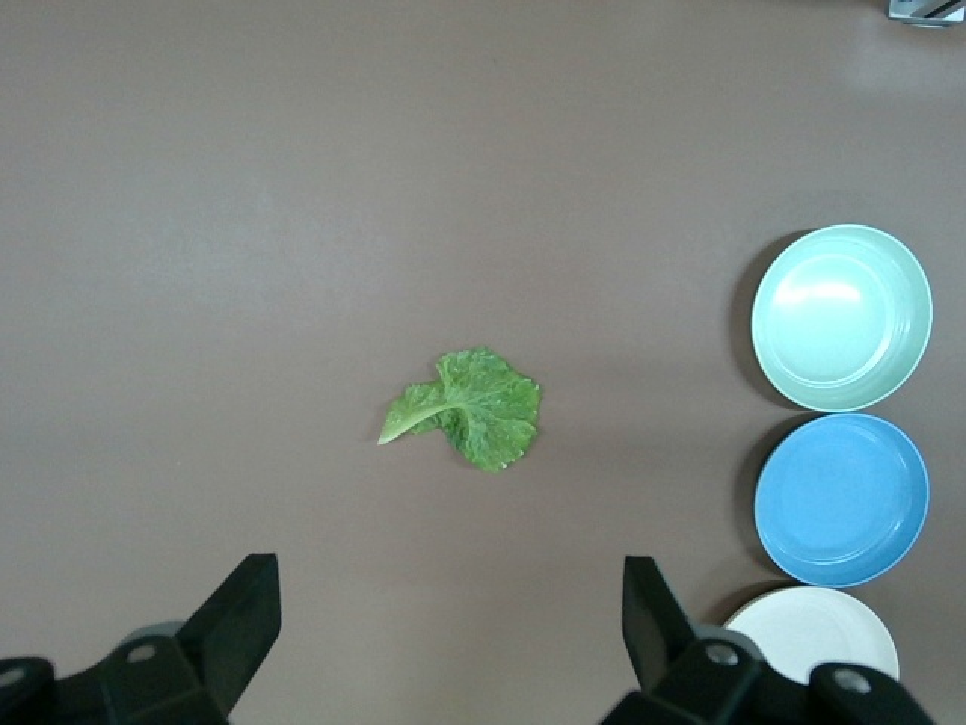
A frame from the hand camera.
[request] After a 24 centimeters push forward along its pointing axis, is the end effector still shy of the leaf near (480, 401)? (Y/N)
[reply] Y.
